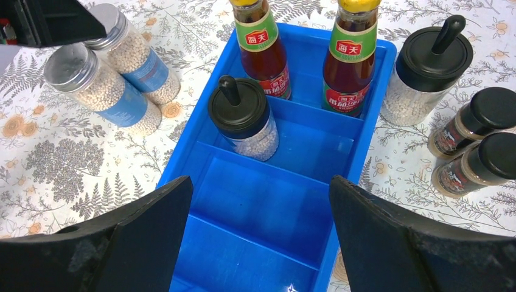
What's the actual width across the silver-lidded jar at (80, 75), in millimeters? 57 millimeters
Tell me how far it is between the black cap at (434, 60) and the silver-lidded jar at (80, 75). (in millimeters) 363 millimeters
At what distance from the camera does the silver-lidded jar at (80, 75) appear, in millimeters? 281 millimeters
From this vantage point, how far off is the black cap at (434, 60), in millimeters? 249 millimeters
